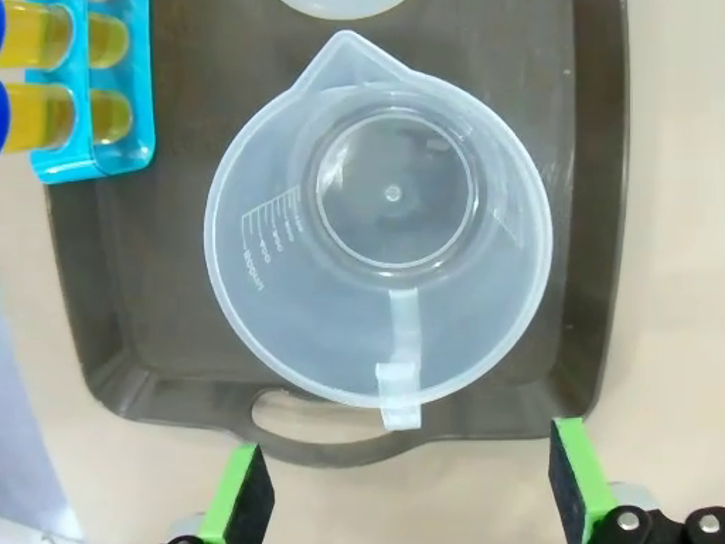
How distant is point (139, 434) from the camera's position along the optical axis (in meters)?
0.31

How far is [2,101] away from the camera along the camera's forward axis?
0.476 ft

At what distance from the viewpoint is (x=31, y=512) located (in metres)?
1.67

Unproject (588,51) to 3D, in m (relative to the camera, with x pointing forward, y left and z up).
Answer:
(0.208, -0.104, 0.103)

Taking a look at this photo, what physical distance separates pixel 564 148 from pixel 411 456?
7.67 inches

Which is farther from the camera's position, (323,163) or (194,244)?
(194,244)

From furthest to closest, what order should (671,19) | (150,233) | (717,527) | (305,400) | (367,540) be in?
(367,540) → (305,400) → (150,233) → (671,19) → (717,527)

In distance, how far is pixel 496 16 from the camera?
0.21 m

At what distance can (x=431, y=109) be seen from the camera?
0.730ft

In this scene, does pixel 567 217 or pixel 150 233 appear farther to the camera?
pixel 150 233

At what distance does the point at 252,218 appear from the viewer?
16.5cm

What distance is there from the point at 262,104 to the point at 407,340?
0.443 ft

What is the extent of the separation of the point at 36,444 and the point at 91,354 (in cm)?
173.3

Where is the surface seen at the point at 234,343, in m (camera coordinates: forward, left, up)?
(0.281, 0.072, -0.040)

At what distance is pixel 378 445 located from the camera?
0.847 feet

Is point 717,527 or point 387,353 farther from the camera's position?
point 387,353

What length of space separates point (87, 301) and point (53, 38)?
147mm

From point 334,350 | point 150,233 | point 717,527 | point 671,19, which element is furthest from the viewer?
point 150,233

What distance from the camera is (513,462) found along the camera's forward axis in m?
0.29

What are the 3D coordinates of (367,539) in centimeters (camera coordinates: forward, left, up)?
(32.0, -0.4, -18.2)

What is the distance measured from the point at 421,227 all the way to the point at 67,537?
220.3cm

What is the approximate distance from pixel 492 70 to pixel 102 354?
10.30 inches

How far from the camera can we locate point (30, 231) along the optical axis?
0.28m
